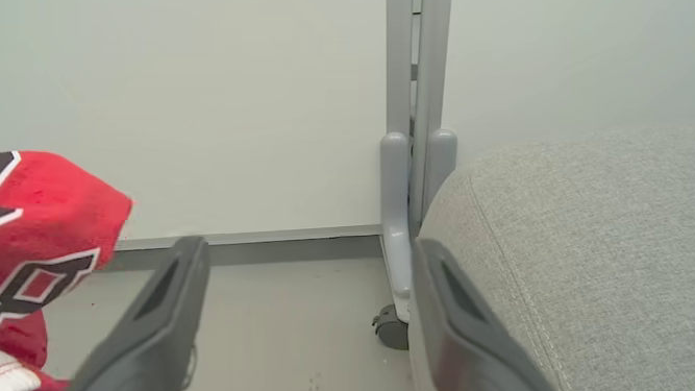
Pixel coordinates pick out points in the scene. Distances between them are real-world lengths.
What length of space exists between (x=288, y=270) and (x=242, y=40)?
413 mm

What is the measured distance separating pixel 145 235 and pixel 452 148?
537 millimetres

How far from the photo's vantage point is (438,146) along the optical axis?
80.3cm

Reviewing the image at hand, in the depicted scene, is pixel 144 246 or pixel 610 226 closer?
pixel 610 226

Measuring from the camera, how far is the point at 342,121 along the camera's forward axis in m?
0.789

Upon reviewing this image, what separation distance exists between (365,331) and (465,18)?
1.542 ft

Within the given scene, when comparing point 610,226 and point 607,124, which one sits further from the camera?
point 607,124

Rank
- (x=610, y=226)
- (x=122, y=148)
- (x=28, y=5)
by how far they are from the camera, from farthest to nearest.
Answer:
(x=122, y=148) → (x=28, y=5) → (x=610, y=226)

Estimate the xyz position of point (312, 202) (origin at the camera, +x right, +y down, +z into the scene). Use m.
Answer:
(-0.060, 0.012, 0.856)

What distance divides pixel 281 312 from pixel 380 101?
0.371 meters

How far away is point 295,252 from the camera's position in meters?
0.974

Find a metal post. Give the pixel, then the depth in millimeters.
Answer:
[399,45], 742 millimeters

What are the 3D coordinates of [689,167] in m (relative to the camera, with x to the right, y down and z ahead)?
(0.247, -0.020, 0.393)

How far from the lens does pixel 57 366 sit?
0.703 metres

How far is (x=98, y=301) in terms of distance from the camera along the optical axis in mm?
854

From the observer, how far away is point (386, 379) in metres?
0.706

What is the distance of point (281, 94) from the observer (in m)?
0.762

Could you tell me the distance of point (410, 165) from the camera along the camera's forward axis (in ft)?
2.715
